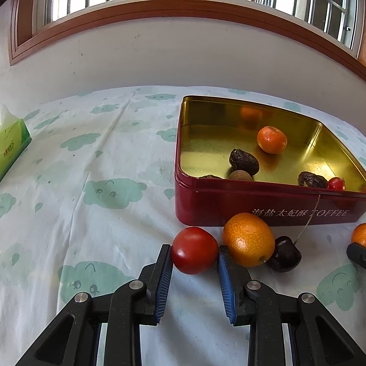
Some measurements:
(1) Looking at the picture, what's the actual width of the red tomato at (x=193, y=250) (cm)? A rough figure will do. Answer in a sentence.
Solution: A gripper closing on the red tomato at (x=193, y=250) needs an opening of about 3 cm.
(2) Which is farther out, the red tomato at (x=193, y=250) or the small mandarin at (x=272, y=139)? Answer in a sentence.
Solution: Of the red tomato at (x=193, y=250) and the small mandarin at (x=272, y=139), the one farther from the camera is the small mandarin.
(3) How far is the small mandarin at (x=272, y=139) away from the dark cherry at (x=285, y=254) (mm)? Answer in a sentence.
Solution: The straight-line distance between the small mandarin at (x=272, y=139) and the dark cherry at (x=285, y=254) is 152 mm.
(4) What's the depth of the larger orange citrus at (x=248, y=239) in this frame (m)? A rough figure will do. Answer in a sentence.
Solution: Measured from the camera, the larger orange citrus at (x=248, y=239) is 0.11 m away.
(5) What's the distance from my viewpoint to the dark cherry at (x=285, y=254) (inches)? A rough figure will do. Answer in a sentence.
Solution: Relative to the camera, the dark cherry at (x=285, y=254) sits at a depth of 5 in.
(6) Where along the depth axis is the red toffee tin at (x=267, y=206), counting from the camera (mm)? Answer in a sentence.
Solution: The red toffee tin at (x=267, y=206) sits 133 mm from the camera.
